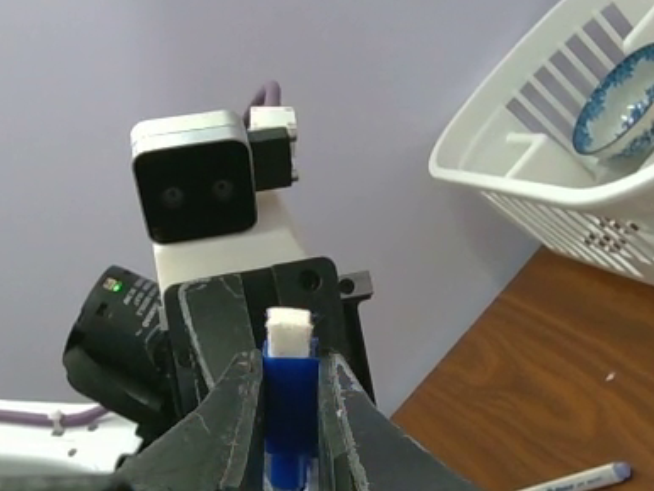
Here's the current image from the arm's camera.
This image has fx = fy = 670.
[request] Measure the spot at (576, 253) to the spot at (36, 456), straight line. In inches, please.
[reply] 18.9in
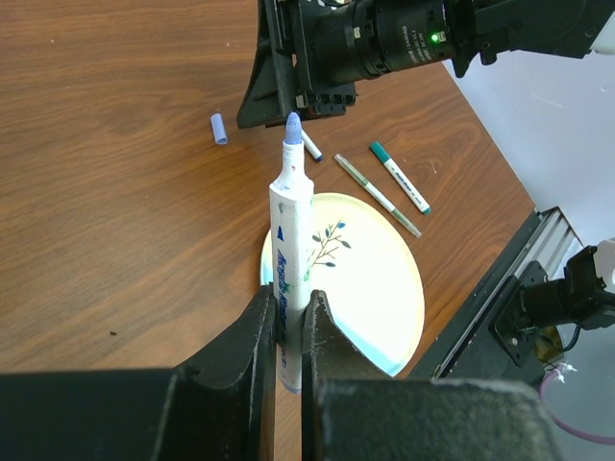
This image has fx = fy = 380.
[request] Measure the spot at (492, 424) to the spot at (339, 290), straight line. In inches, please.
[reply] 14.3in
